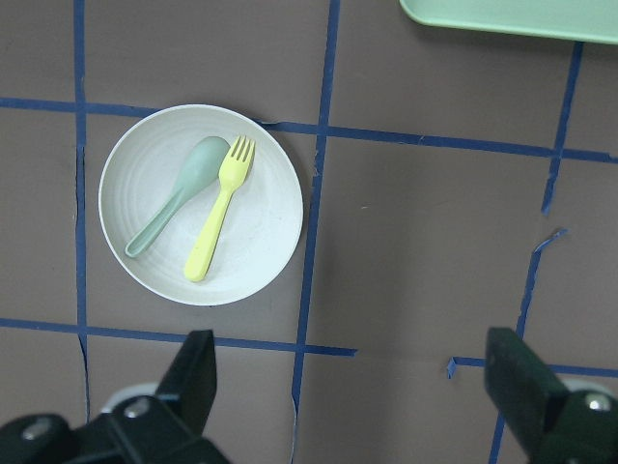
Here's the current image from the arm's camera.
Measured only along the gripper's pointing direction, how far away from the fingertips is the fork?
29.4 cm
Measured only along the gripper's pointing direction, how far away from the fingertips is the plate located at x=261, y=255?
30.0 cm
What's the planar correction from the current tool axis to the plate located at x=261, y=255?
7.6 cm to the left, 5.0 cm down
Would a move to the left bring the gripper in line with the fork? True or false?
True
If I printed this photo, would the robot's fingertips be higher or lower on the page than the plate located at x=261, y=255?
Lower
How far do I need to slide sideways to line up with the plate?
7.6 cm to the left
